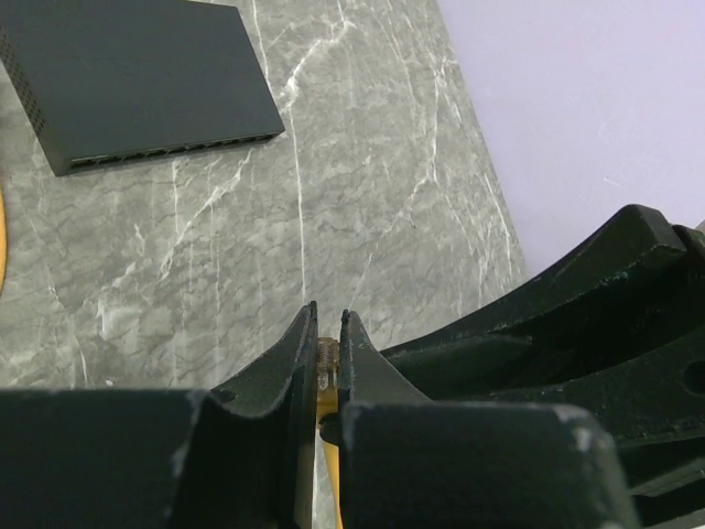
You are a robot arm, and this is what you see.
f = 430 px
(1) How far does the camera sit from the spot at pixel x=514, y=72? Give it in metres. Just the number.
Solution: 0.622
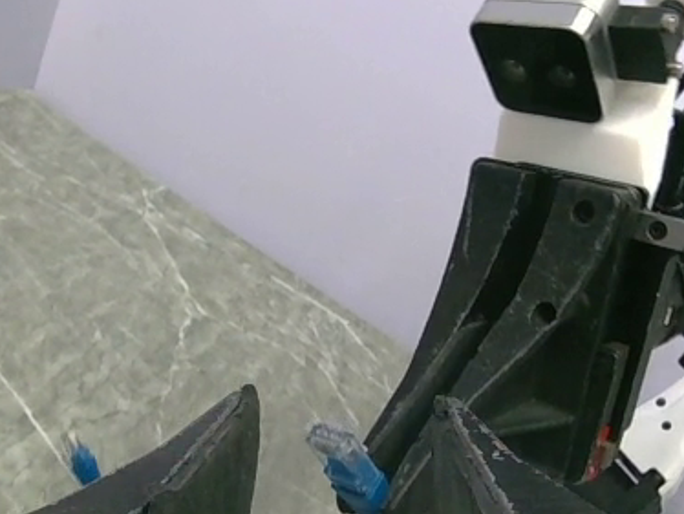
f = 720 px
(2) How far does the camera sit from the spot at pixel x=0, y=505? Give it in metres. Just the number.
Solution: 0.411
